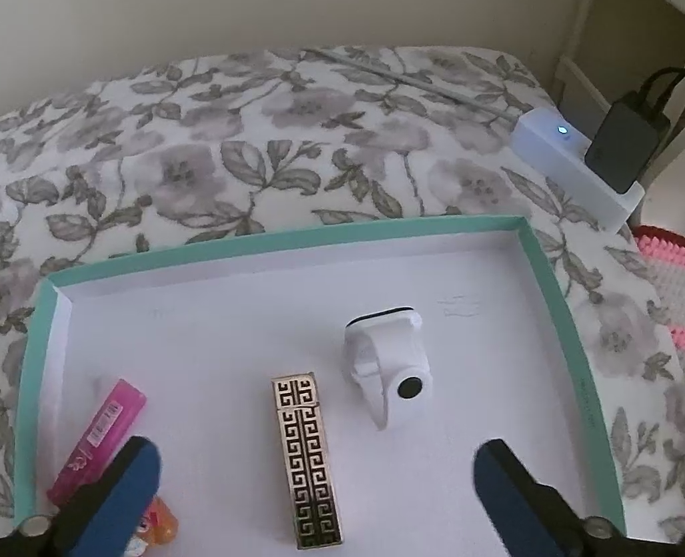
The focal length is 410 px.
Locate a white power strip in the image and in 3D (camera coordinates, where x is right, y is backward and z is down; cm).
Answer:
[573, 161], at (17.4, -26.7, -9.2)

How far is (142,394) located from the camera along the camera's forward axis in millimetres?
184

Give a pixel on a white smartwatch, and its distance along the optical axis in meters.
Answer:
(389, 365), 0.146 meters

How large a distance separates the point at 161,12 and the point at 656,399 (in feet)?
1.877

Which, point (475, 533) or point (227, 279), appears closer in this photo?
point (475, 533)

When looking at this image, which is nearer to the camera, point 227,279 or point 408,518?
point 408,518

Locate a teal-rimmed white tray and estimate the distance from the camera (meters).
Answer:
(39,335), 0.185 meters

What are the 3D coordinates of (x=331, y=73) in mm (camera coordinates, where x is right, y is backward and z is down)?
(-7, -359, -198)

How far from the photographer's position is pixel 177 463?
0.173 meters

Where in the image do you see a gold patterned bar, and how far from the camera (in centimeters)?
(306, 461), 16.3 centimeters

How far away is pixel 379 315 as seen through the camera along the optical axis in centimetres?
16.8

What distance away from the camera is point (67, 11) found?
1.058 feet

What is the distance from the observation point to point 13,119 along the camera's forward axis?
14.16 inches

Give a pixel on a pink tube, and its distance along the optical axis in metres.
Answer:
[99,441], 0.166 metres

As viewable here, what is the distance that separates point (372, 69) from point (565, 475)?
1.201 feet

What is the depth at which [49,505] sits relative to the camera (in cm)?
15.1

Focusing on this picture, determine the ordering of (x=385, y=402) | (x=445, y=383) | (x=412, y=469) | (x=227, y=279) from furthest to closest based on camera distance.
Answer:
1. (x=227, y=279)
2. (x=445, y=383)
3. (x=412, y=469)
4. (x=385, y=402)

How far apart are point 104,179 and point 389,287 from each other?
22.9 cm

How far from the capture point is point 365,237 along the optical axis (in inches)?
8.87

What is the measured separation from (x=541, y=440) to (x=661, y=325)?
141 mm

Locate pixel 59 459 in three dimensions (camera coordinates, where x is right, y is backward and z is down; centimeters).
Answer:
(-15.4, -16.8, 9.5)

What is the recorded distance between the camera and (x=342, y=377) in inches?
7.89
